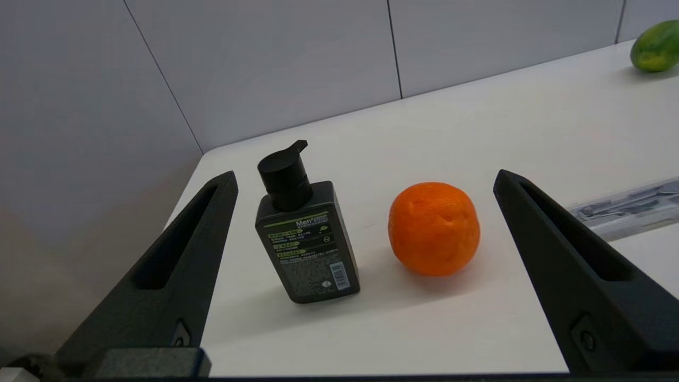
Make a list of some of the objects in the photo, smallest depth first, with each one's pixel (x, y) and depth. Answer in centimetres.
- black bottle: [299, 224], 25.6 cm
- orange fruit: [434, 228], 26.2 cm
- clear plastic package: [645, 208], 29.2 cm
- green fruit: [656, 49], 47.6 cm

